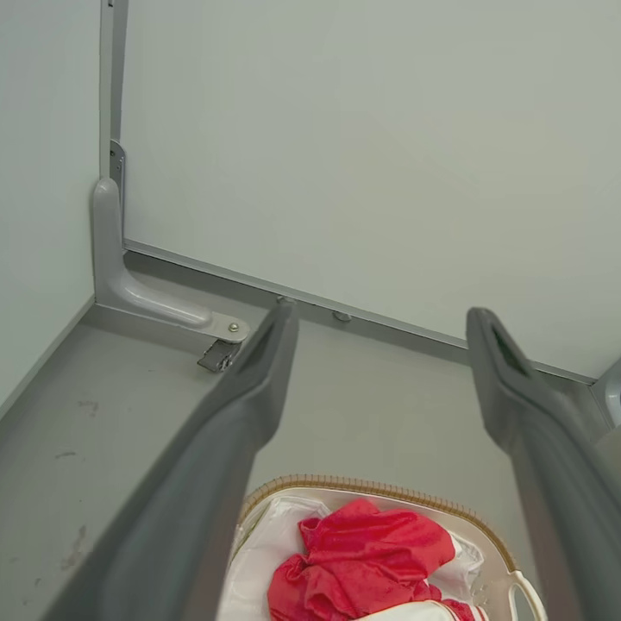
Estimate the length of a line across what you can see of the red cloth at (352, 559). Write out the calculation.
Real span ≈ 18.2 cm
Edges: (273, 576), (451, 538)
Span in the image = √((451 - 273)² + (576 - 538)²) = 182 px
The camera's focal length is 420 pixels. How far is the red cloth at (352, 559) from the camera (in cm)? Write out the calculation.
Depth = focal length × real span / span in the image = 420 × 18.2 / 182 = 42.0 cm
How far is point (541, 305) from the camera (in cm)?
75.7
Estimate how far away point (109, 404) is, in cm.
55.1
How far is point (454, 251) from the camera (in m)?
0.687
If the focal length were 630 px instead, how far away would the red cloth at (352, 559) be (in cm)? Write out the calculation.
Depth = focal length × real span / span in the image = 630 × 18.2 / 182 = 63.0 cm
